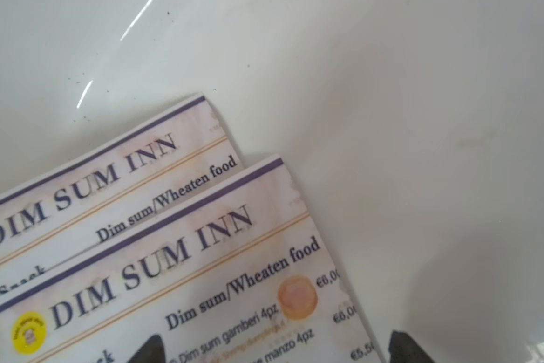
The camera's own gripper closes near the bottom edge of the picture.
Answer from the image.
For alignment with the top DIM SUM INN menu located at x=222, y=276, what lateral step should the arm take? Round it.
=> Left 2 centimeters.
